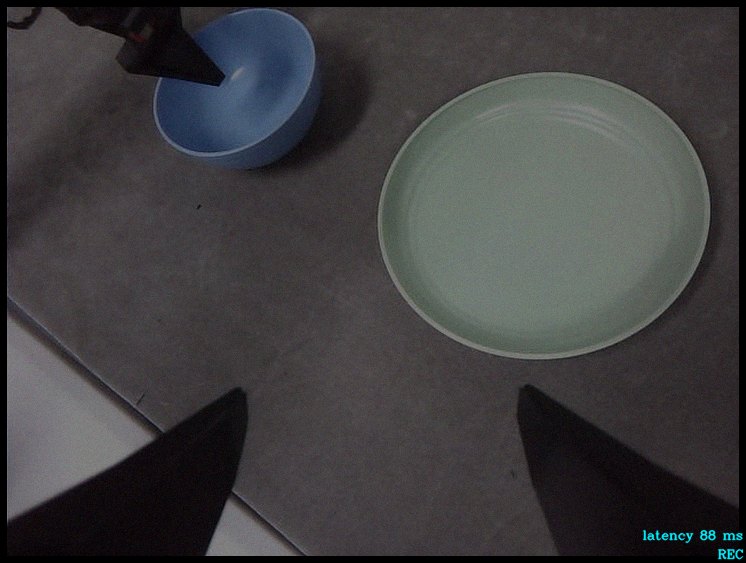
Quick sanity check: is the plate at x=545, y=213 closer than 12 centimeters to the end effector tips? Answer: no
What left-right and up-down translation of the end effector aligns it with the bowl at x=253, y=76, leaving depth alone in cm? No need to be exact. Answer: 11 centimeters to the left; 7 centimeters up
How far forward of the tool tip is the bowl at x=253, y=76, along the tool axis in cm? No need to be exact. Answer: 37 centimeters
